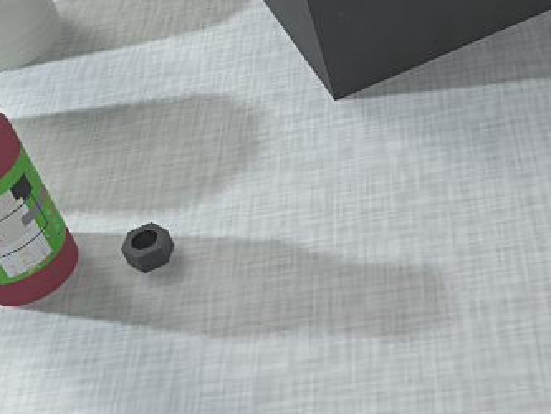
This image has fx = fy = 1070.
Quick one: depth of pixel (505, 85)? (in cm) 50.8
What's the z-distance of pixel (30, 275) from the camera? (in cm) 47.5
What's the distance from my viewpoint to pixel (0, 267)? (in cm) 46.8
Give the depth of pixel (70, 346) relative to the camera. (in cm) 45.7
Would pixel (0, 226) be more than 30 centimetres from the camera in this shot? Return a boolean. True
